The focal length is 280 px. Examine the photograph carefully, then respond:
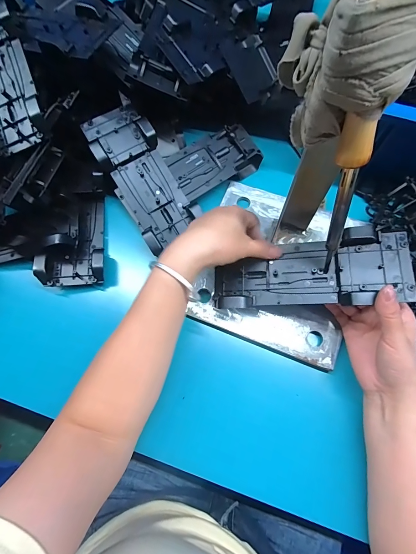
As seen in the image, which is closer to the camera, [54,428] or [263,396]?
[54,428]

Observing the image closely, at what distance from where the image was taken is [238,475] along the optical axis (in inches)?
12.69

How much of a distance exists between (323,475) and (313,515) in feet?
0.13

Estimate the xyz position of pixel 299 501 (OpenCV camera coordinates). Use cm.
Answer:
(9.9, 24.5, 29.7)

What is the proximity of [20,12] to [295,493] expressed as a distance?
653 millimetres

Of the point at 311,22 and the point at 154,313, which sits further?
the point at 154,313

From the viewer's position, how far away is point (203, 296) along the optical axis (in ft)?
1.13

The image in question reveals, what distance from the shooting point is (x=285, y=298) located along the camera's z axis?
29.5 centimetres

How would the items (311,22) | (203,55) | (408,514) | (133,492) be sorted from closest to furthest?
(311,22), (408,514), (203,55), (133,492)

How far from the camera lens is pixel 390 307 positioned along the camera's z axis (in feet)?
0.81

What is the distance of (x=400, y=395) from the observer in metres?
0.25

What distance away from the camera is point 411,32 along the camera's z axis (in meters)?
0.14

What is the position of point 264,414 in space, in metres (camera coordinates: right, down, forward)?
(0.071, 0.173, 0.348)

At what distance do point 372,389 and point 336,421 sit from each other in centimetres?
7.4

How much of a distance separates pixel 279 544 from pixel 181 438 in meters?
0.25

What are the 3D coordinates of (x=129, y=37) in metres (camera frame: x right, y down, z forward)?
(-0.099, -0.301, 0.372)

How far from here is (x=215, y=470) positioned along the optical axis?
32.5 cm

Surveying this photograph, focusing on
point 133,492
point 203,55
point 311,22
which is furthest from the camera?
point 133,492

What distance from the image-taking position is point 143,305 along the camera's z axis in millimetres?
259

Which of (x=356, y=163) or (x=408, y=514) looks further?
(x=408, y=514)

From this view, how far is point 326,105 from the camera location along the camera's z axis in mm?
176

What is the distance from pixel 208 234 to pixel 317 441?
10.48 inches

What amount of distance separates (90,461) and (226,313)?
191 millimetres
